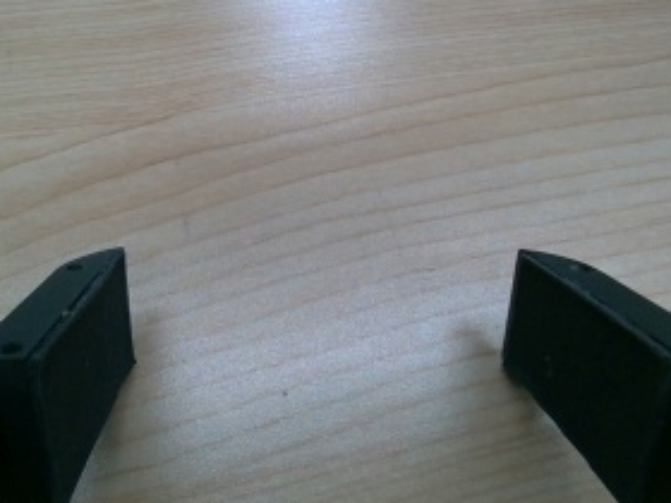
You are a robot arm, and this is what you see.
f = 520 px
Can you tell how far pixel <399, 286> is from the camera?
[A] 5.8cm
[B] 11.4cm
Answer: [B] 11.4cm
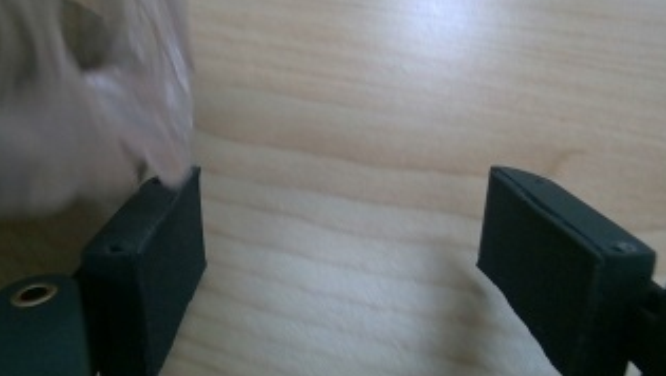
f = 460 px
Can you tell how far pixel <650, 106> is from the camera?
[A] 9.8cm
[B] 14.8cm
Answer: [B] 14.8cm
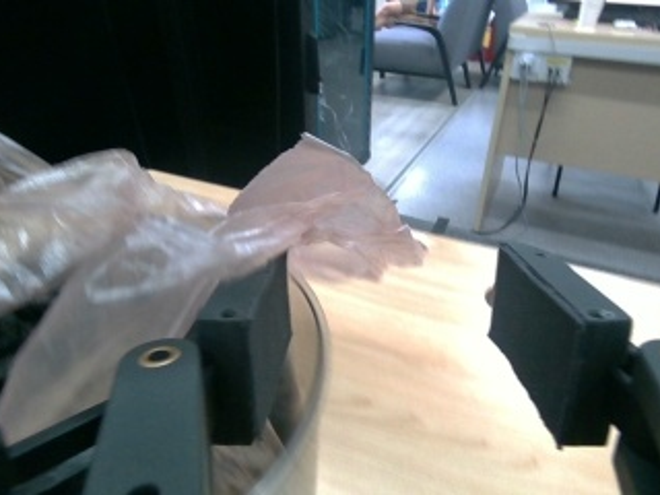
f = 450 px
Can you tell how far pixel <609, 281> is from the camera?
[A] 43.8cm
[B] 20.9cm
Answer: [A] 43.8cm
